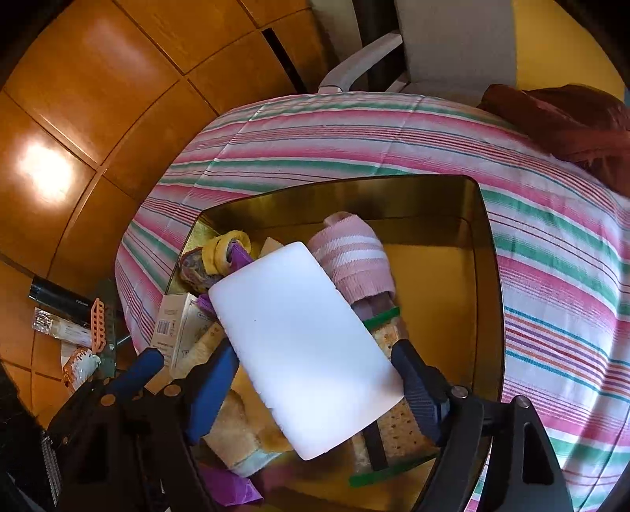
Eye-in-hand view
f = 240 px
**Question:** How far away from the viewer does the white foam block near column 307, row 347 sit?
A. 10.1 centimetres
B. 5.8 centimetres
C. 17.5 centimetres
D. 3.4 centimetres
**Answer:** A. 10.1 centimetres

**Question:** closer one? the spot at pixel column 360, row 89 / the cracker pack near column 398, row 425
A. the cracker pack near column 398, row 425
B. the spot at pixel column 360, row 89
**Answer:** A. the cracker pack near column 398, row 425

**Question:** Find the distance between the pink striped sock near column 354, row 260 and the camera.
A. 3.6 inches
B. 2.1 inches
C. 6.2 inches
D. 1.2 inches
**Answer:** C. 6.2 inches

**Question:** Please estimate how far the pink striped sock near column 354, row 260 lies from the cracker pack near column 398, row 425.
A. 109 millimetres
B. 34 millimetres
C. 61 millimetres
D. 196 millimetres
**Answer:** A. 109 millimetres

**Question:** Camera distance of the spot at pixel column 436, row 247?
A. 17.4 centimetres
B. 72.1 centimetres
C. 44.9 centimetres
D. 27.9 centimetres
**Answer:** A. 17.4 centimetres

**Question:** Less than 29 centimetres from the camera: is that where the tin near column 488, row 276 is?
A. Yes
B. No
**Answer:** A. Yes

